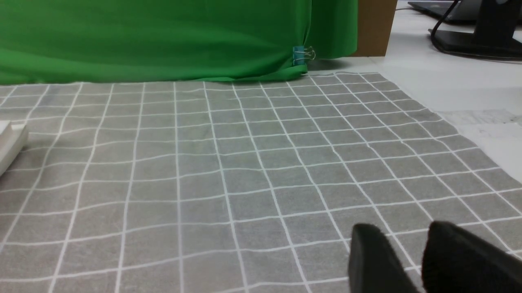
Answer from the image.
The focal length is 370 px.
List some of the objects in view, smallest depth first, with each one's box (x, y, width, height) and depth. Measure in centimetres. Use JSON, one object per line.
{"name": "gray checkered cloth", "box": [0, 72, 522, 221], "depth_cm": 36.7}
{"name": "white plastic object", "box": [0, 120, 29, 55], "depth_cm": 39.1}
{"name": "green cloth", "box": [0, 0, 357, 84], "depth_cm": 54.6}
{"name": "brown cardboard box", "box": [351, 0, 46, 57], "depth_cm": 67.2}
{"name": "black monitor stand", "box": [434, 0, 88, 58], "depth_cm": 70.8}

